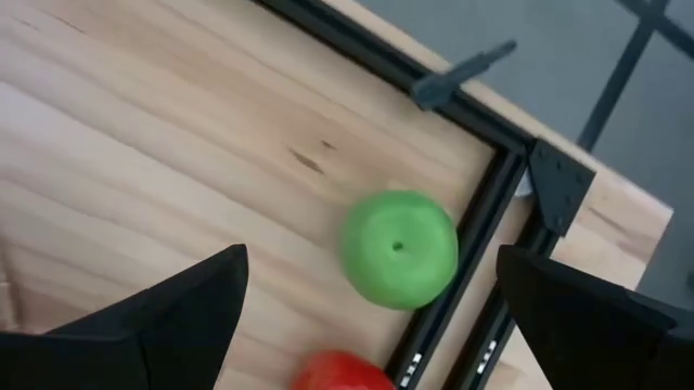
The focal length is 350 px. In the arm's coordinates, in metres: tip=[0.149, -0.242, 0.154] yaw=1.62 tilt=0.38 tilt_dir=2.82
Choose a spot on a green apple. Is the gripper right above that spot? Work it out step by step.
Green apple: at (398, 248)
Spot straight below the gripper: (326, 218)
Offset right in the picture ≈ 0.038 m
Offset up in the picture ≈ -0.014 m
Picture right, in the arm's axes = (cos(yaw), sin(yaw)) = (cos(1.62), sin(1.62)) = (-0.049, 0.999)
Picture up, in the arm's axes = (-sin(yaw), cos(yaw)) = (-0.999, -0.049)
Move = offset right × picture right + offset up × picture up = 0.038 × (-0.049, 0.999) + (-0.014) × (-0.999, -0.049) = (0.012, 0.039) m
Goal = tip + move = (0.149, -0.242) + (0.012, 0.039) = (0.161, -0.203) m
Distance to move = √(0.012² + 0.039²) = 0.041 m
Lined up (within 0.02 m)? 0.041 ≥ 0.02, so no
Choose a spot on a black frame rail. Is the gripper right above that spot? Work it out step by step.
Black frame rail: at (466, 270)
Spot straight below the gripper: (326, 218)
Offset right in the picture ≈ 0.110 m
Offset up in the picture ≈ -0.040 m
Picture right, in the arm's axes = (cos(yaw), sin(yaw)) = (cos(1.62), sin(1.62)) = (-0.049, 0.999)
Picture up, in the arm's axes = (-sin(yaw), cos(yaw)) = (-0.999, -0.049)
Move = offset right × picture right + offset up × picture up = 0.110 × (-0.049, 0.999) + (-0.040) × (-0.999, -0.049) = (0.035, 0.112) m
Goal = tip + move = (0.149, -0.242) + (0.035, 0.112) = (0.184, -0.130) m
Distance to move = √(0.035² + 0.112²) = 0.117 m
Lined up (within 0.02 m)? 0.117 ≥ 0.02, so no
